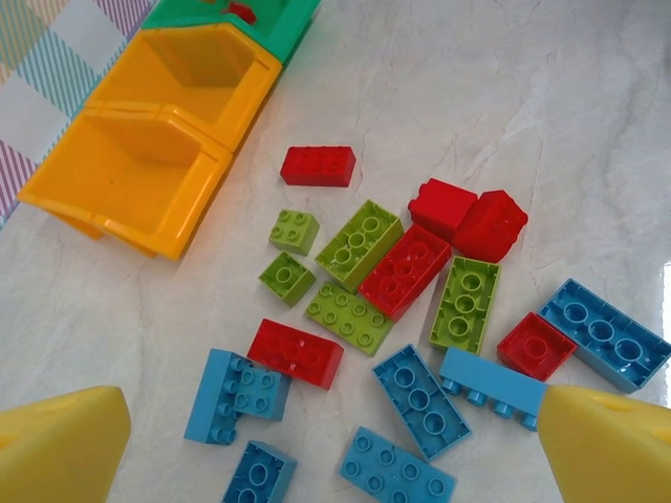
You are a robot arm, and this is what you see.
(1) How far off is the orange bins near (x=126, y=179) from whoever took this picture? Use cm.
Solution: The estimated depth of the orange bins near (x=126, y=179) from the camera is 47.8 cm.
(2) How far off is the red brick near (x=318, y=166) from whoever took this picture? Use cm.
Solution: The estimated depth of the red brick near (x=318, y=166) from the camera is 36.9 cm.
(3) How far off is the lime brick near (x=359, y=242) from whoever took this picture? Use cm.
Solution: The estimated depth of the lime brick near (x=359, y=242) from the camera is 31.4 cm.
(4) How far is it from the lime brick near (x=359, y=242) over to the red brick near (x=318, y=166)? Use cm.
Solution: A straight line from the lime brick near (x=359, y=242) to the red brick near (x=318, y=166) would be 9.5 cm long.
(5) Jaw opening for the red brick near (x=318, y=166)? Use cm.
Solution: The physical width of the red brick near (x=318, y=166) comes out to 3.7 cm.
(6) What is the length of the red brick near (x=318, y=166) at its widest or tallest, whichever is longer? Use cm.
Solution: Along its longest axis, the red brick near (x=318, y=166) measures 6.8 cm.
